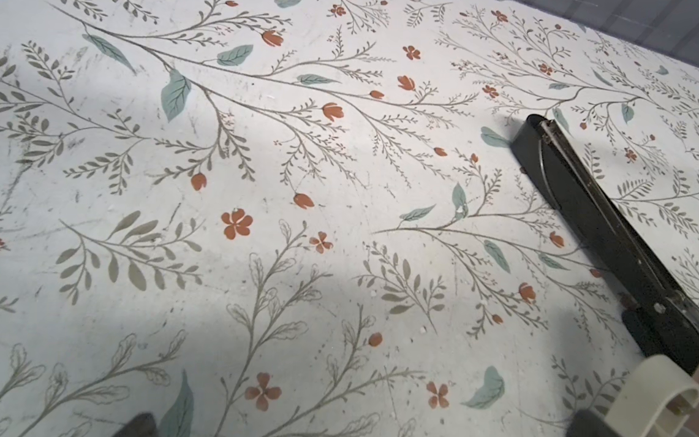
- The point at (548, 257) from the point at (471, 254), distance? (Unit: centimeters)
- 5.8 cm
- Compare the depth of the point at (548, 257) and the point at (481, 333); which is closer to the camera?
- The point at (481, 333)
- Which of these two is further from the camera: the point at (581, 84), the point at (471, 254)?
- The point at (581, 84)
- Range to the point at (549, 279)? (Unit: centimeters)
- 26.0 cm
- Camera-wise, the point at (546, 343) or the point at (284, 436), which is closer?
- The point at (284, 436)
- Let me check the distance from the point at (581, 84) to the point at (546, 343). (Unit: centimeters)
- 27.5 cm
